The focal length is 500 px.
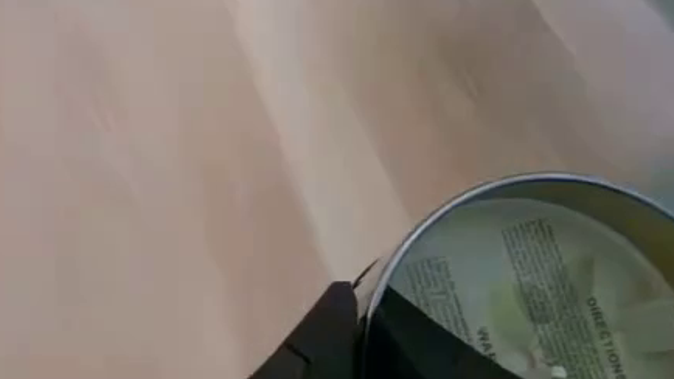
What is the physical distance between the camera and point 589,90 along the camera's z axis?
30.7 centimetres

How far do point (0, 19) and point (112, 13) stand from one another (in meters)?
0.06

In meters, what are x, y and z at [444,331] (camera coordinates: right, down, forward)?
(0.017, 0.023, 0.080)

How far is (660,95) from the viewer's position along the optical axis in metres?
0.31

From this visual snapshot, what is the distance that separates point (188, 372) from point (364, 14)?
9.01 inches

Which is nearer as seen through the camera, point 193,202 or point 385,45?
point 193,202

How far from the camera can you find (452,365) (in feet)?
0.22

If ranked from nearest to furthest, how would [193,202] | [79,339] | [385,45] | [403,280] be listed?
[403,280] < [79,339] < [193,202] < [385,45]

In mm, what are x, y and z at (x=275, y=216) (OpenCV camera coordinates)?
(-29, 13, 237)

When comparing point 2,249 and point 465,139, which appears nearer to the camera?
point 2,249

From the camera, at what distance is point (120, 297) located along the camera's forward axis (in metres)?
0.21

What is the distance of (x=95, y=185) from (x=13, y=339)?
0.08m

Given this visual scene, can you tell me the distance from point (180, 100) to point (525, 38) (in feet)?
0.70

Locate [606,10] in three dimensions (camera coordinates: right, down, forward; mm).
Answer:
(176, -117, 348)

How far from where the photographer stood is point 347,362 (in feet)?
0.23

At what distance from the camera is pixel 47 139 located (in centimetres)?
24.2

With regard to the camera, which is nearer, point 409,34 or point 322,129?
point 322,129

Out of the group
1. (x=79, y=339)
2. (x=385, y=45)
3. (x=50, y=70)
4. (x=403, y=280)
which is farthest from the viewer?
(x=385, y=45)

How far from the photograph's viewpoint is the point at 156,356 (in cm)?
19.7

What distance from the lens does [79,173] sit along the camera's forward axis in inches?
9.26

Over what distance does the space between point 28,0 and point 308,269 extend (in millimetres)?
231

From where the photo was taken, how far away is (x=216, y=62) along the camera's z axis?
11.06 inches

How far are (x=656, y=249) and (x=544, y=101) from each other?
19.5cm
